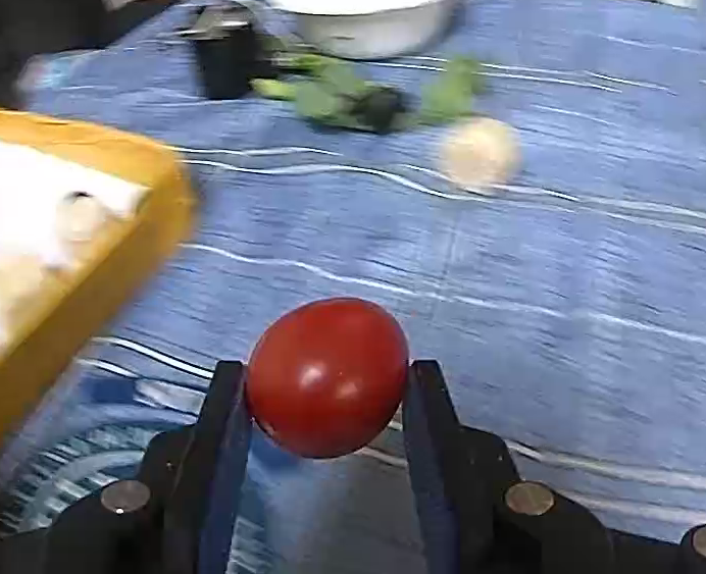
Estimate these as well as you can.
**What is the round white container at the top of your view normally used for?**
Holding food or other items.

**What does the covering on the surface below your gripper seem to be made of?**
It seems to be made of fabric.

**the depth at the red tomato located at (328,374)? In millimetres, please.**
109 millimetres.

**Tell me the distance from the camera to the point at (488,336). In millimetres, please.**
264 millimetres.

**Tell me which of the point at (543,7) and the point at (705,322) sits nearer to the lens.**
The point at (705,322).

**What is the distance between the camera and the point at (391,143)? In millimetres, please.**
367 millimetres.

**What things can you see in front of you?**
I can see a red tomato between my gripper fingers, a yellow-orange tray or box with a white inside, a white bowl-like container, a small black object, some green leafy items and a pale round object on a blue patterned cloth.

